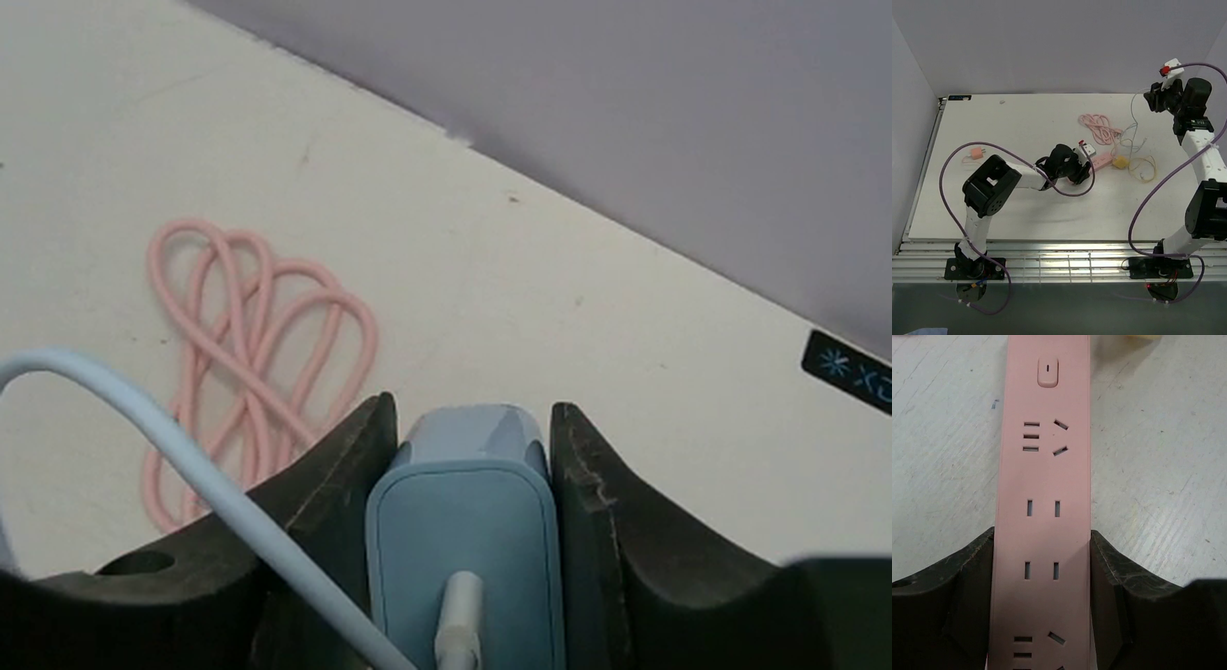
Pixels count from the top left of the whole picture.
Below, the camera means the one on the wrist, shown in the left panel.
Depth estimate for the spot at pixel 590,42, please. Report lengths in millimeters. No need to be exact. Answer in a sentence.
The camera is 433 millimetres from the spot at pixel 590,42.

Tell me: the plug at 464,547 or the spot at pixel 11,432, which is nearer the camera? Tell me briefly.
The plug at 464,547, I think.

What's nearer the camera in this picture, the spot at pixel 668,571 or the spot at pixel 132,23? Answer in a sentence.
The closer one is the spot at pixel 668,571.

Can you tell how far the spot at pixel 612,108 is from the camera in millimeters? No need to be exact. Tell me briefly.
Approximately 461 millimetres.

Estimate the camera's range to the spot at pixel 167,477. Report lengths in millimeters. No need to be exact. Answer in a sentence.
It's 415 millimetres away.

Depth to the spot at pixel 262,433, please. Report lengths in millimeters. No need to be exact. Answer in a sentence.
Its depth is about 429 millimetres.

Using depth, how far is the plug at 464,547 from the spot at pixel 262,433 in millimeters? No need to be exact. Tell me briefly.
About 332 millimetres.

